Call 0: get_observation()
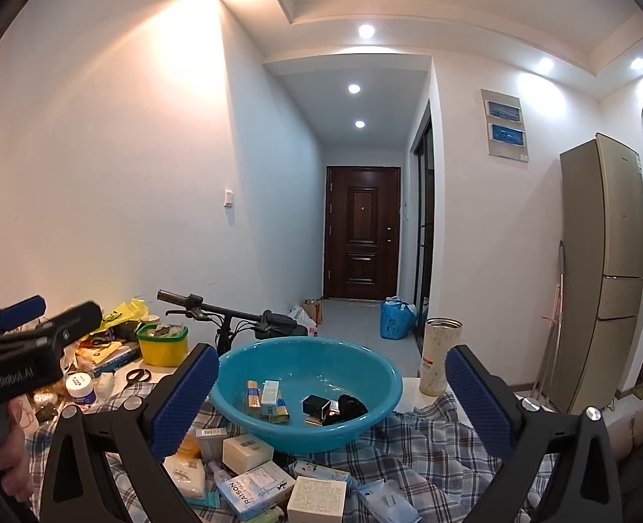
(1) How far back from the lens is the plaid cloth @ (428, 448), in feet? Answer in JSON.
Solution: {"answer_ft": 1.0}
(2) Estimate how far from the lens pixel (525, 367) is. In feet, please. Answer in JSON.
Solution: {"answer_ft": 4.6}
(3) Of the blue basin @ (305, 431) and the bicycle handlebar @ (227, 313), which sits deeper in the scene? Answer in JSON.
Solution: {"answer": "bicycle handlebar"}
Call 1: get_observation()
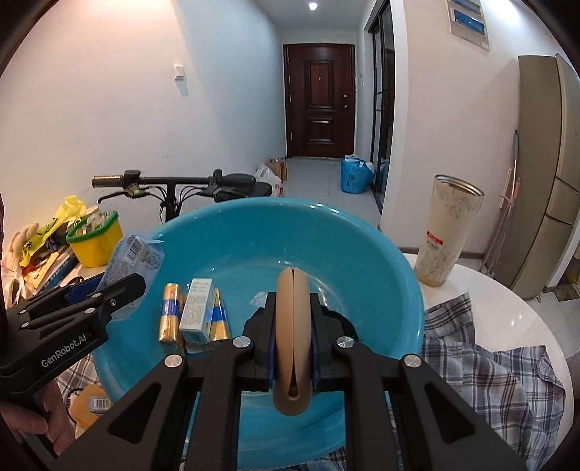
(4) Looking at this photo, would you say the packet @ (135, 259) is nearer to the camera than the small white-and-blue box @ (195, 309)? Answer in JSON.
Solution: {"answer": true}
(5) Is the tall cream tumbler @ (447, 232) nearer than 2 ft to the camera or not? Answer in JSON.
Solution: {"answer": true}
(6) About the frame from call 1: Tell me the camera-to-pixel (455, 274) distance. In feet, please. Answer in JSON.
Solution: {"answer_ft": 1.1}
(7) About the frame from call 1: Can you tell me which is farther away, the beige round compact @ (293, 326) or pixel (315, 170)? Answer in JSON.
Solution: {"answer": "pixel (315, 170)"}
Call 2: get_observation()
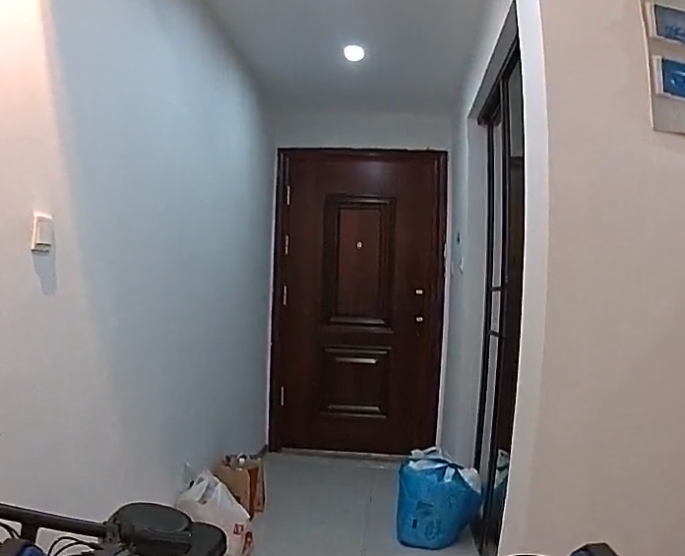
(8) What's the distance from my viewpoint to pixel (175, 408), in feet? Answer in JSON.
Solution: {"answer_ft": 7.7}
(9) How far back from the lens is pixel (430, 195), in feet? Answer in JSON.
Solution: {"answer_ft": 13.9}
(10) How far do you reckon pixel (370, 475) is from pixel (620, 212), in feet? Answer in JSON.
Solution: {"answer_ft": 8.9}
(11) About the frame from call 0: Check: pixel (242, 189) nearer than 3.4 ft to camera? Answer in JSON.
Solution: {"answer": false}
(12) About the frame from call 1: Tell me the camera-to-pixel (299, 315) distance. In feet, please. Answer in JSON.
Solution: {"answer_ft": 0.3}
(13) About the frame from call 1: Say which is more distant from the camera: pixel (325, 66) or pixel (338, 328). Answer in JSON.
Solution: {"answer": "pixel (325, 66)"}
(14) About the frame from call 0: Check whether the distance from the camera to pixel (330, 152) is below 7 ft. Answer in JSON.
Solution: {"answer": false}
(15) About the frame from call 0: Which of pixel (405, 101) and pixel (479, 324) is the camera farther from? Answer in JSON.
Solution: {"answer": "pixel (405, 101)"}
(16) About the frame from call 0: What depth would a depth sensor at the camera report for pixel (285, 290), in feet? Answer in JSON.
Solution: {"answer_ft": 8.4}
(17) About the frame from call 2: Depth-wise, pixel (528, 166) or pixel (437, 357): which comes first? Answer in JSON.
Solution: {"answer": "pixel (528, 166)"}
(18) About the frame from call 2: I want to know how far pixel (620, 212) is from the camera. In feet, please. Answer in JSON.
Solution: {"answer_ft": 4.9}
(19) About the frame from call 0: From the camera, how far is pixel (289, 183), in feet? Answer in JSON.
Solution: {"answer_ft": 8.3}
